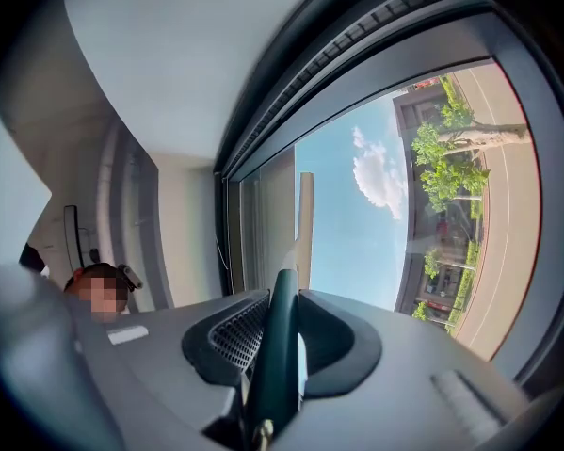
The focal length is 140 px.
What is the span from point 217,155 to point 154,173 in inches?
13.72

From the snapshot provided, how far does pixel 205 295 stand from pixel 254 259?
32.6cm

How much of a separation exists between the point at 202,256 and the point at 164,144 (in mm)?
506

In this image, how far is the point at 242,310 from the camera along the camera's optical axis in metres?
0.071

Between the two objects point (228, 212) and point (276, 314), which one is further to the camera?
point (228, 212)

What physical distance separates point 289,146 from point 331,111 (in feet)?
0.425

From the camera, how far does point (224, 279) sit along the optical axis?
0.594m

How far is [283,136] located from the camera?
23.7cm

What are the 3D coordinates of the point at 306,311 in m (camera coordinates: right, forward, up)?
(0.016, 0.086, -0.057)

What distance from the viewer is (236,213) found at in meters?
0.620

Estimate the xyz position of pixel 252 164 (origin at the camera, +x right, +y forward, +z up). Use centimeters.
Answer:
(-8.4, 38.8, 17.5)

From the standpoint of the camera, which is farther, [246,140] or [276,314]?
[246,140]

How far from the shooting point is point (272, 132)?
22.7 centimetres

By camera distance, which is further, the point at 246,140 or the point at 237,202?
the point at 237,202

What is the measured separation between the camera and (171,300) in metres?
0.573

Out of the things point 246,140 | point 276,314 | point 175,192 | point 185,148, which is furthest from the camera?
point 175,192

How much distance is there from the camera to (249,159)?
0.348 metres

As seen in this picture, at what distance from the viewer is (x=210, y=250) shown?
0.656 meters

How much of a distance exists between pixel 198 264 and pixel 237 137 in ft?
1.952

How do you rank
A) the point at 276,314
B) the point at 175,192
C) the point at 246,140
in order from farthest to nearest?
the point at 175,192 → the point at 246,140 → the point at 276,314

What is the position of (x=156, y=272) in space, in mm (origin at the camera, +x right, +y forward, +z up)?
(-703, 637, -266)

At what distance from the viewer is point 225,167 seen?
45.8cm

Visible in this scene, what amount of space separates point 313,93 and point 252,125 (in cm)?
12.0
